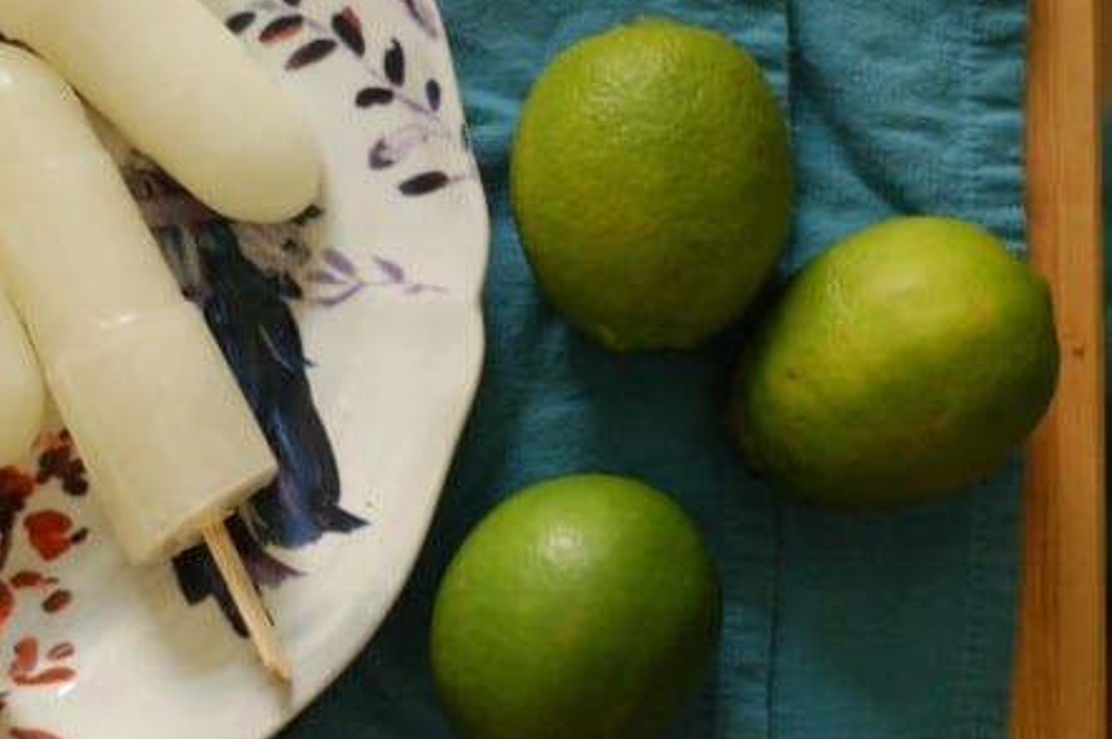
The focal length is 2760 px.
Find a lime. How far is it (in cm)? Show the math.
Position in the image: (652, 184)
Edges: (647, 348), (655, 18)
Apparent size = sqrt((655 - 647)^2 + (348 - 18)^2) = 330 px
True size: about 5.9 cm
Depth = focal length * true size / apparent size = 2760 * 5.9 / 330 = 49.3 cm
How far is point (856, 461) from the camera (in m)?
0.499
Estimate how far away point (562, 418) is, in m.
0.539
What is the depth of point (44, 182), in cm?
50.0
